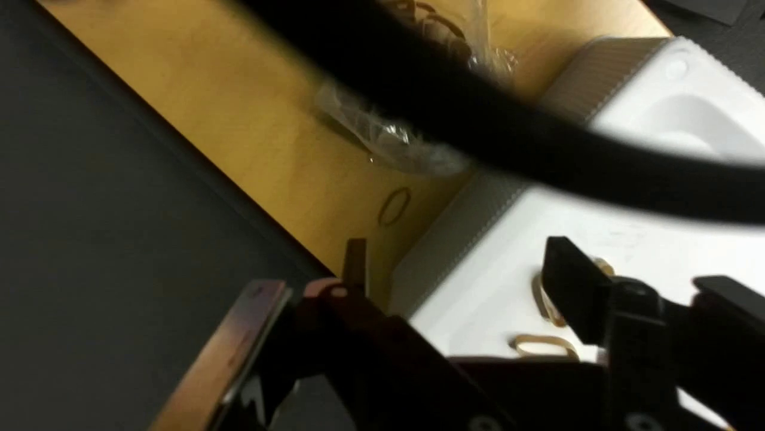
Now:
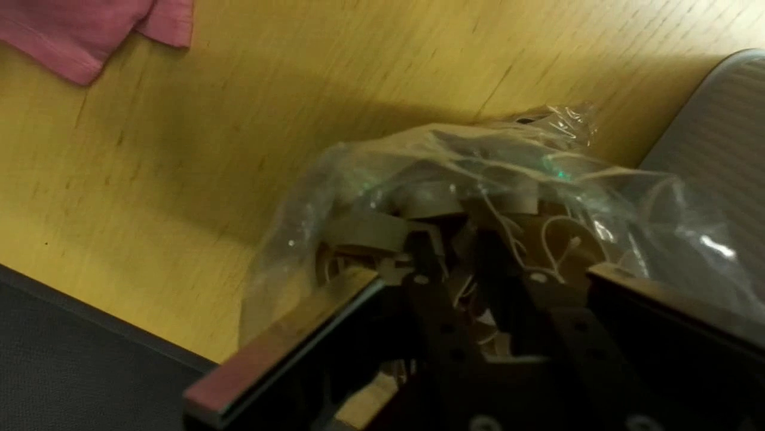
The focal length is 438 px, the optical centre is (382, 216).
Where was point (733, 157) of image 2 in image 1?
[577, 74]
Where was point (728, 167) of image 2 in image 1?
[574, 79]
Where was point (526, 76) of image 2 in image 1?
[485, 25]
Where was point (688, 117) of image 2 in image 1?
[570, 64]
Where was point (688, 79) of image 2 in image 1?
[575, 45]
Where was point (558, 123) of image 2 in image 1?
[497, 55]
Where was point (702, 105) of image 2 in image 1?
[577, 57]
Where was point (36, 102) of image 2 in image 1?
out of view
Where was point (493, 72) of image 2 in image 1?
[466, 18]
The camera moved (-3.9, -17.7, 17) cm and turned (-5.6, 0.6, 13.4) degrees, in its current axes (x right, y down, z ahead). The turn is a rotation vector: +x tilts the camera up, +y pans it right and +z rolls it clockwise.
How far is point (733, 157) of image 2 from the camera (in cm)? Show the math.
Match in image 1: (577, 74)
Lens distortion: small
Without the rotation = (577, 74) rotated by (5.6, -0.6, -13.4) degrees = (535, -17)
Parallax in x = 535 - 733 = -198 px
Pixels from centre = 535 - 382 = 153 px
Depth = (focal length × move right - pixels from centre × move ahead) / parallax = (438 × (-3.9) - 153 × 17) / (-198) = (-1708.2 - 2601) / (-198) = -4309.2 / (-198) = 21.8 cm
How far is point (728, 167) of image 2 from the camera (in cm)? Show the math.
Match in image 1: (574, 79)
Lens distortion: small
Without the rotation = (574, 79) rotated by (5.6, -0.6, -13.4) degrees = (533, -11)
Parallax in x = 533 - 728 = -195 px
Pixels from centre = 533 - 382 = 151 px
Depth = (focal length × move right - pixels from centre × move ahead) / parallax = (438 × (-3.9) - 151 × 17) / (-195) = (-1708.2 - 2567) / (-195) = -4275.2 / (-195) = 21.9 cm
